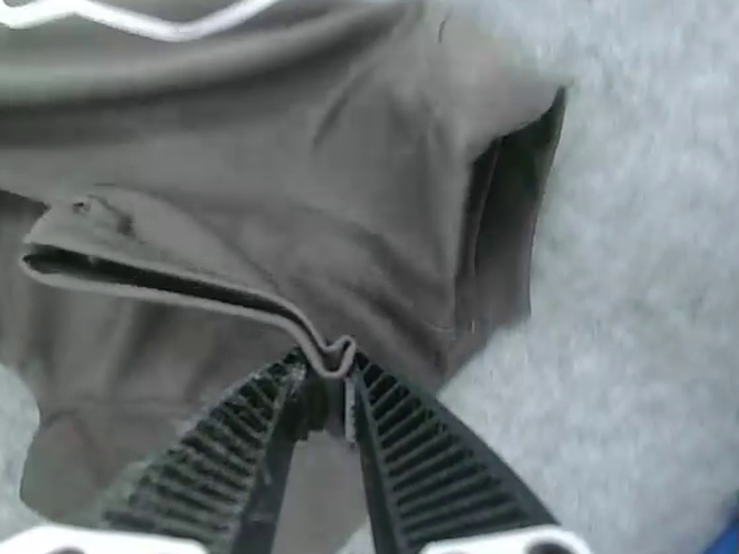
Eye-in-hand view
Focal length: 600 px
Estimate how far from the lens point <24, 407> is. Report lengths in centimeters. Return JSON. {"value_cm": 22.8}
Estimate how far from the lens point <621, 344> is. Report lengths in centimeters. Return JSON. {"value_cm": 22.1}
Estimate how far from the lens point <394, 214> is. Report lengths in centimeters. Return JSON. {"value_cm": 19.6}
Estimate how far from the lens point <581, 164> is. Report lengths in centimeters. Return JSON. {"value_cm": 21.0}
